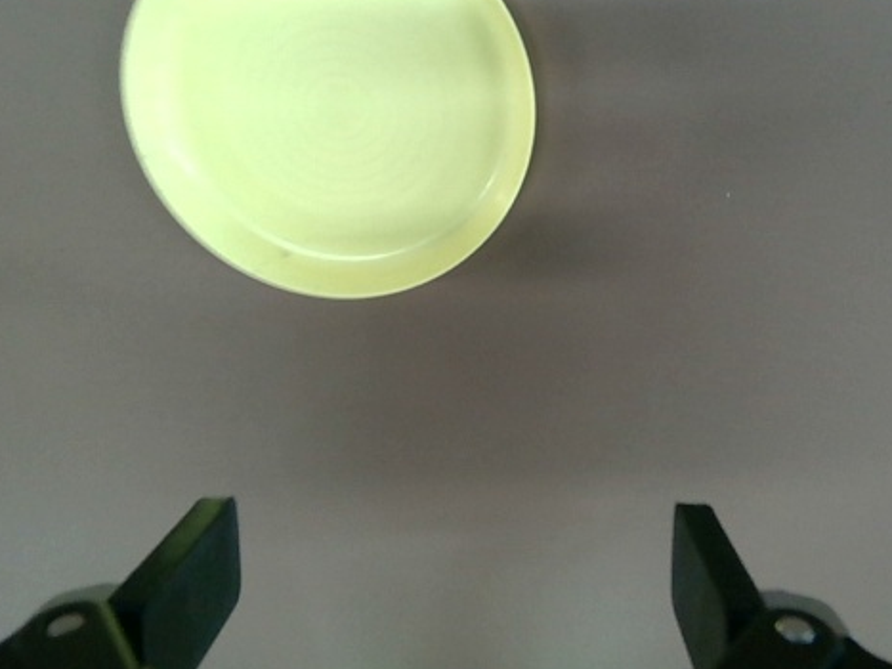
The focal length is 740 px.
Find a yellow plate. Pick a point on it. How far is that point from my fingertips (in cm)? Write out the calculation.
Where the fingertips would meet: at (462, 518), depth ≈ 16.4 cm
Yellow plate: at (325, 75), depth ≈ 34.3 cm
Ahead = object depth - fingertip depth = 34.3 - 16.4 = 17.9 cm
Right of the fingertips ≈ -7.5 cm
Down from the fingertips ≈ -14.1 cm
Distance = √(ahead² + right² + down²) = √(17.9² + (-7.5)² + (-14.1)²) = 24.0 cm
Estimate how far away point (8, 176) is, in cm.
36.3
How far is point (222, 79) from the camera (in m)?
0.34
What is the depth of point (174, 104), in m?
0.35
